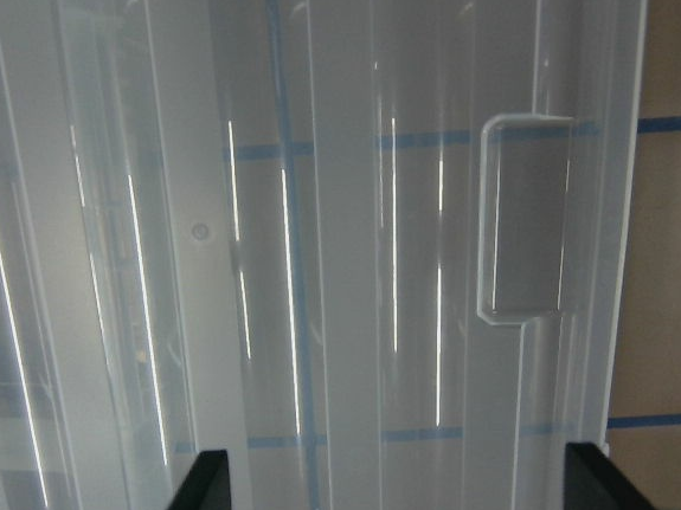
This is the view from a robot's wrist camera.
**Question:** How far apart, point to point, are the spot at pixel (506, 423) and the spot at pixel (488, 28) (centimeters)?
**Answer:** 30.6cm

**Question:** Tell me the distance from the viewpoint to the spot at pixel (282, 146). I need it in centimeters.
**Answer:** 40.1cm

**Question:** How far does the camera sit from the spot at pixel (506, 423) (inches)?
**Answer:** 17.8in

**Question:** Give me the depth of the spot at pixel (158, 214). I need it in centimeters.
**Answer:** 41.5cm

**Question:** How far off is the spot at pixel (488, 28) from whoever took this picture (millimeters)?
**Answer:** 379mm

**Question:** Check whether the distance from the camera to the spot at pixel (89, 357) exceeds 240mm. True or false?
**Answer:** true

